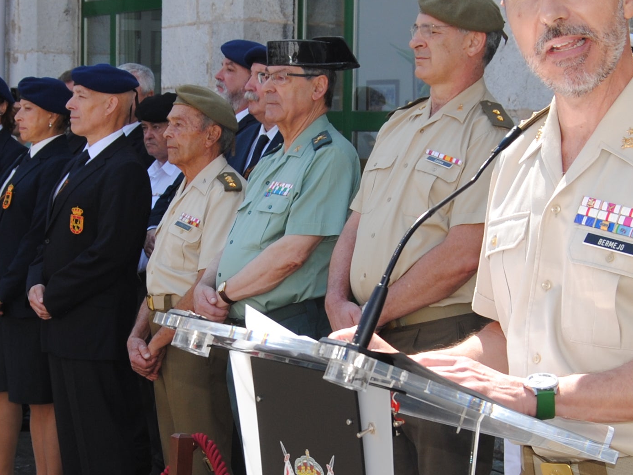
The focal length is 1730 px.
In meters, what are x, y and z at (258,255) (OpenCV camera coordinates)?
(-0.20, 0.06, 5.87)

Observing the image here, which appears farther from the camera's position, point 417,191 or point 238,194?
point 238,194

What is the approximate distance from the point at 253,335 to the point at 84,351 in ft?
14.5

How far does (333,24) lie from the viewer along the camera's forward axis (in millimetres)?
10051

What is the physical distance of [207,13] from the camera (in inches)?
413

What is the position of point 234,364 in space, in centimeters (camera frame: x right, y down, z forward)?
(-13, 20, 276)

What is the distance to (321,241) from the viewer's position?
586 cm

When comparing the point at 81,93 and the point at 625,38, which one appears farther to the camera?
the point at 81,93

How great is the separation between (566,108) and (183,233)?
3590 mm

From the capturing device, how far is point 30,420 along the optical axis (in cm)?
747

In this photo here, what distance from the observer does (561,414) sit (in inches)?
103

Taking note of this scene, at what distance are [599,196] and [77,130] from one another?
4.50 meters

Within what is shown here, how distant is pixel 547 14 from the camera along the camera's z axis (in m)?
2.80

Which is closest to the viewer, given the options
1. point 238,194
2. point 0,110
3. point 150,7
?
point 238,194

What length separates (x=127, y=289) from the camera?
695 centimetres

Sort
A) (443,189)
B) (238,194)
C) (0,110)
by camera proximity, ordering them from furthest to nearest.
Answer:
(0,110)
(238,194)
(443,189)

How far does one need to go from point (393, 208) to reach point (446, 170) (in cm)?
21

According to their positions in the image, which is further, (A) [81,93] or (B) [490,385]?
(A) [81,93]

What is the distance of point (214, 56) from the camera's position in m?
10.4

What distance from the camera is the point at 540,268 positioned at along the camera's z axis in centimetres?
287

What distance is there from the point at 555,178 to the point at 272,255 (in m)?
2.93

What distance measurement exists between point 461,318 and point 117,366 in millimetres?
2147

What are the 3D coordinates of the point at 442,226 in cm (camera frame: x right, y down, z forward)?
(37, -3, 515)
